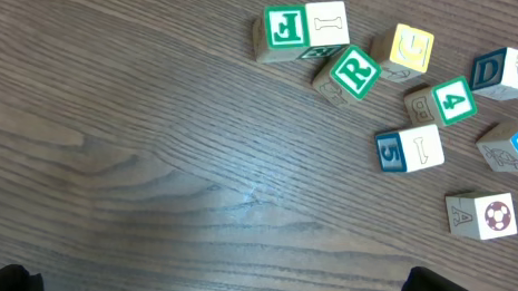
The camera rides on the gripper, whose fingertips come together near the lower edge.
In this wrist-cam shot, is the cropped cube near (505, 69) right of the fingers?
Yep.

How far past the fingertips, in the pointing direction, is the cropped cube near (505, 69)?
20.0 cm.

